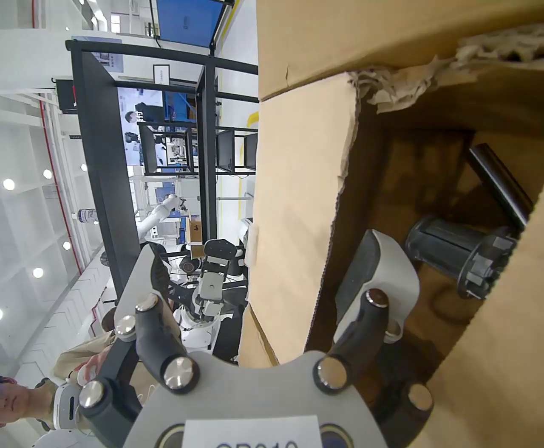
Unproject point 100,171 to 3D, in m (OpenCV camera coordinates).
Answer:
(-0.475, -0.151, 0.564)

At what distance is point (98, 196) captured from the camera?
22.23 inches

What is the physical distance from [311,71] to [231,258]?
1.039 feet

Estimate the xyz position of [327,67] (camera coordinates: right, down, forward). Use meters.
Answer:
(0.029, -0.076, 0.096)

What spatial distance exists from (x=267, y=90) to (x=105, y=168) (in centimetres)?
66.2

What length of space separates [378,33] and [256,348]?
27.0 cm

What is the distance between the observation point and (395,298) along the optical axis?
75 mm

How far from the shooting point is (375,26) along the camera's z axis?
69 millimetres

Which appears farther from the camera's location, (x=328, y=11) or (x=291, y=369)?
(x=328, y=11)

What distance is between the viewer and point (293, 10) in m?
0.107

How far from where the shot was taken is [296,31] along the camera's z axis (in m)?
0.109

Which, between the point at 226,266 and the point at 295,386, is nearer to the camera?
the point at 295,386

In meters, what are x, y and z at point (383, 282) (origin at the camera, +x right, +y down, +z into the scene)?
(0.043, 0.022, 0.076)

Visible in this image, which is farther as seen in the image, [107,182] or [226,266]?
[107,182]

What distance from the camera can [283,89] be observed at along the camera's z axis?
0.137 meters

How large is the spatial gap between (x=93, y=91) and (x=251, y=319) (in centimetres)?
71.4

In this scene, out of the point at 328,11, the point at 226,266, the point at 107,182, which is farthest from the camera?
the point at 107,182

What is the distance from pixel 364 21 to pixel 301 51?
46mm

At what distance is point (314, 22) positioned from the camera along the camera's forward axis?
95 millimetres

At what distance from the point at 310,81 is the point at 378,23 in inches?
1.94

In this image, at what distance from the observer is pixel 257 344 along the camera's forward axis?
0.228 metres

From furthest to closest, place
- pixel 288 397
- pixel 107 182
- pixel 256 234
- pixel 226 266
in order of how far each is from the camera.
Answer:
1. pixel 107 182
2. pixel 226 266
3. pixel 256 234
4. pixel 288 397

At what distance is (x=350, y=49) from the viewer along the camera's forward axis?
81 millimetres
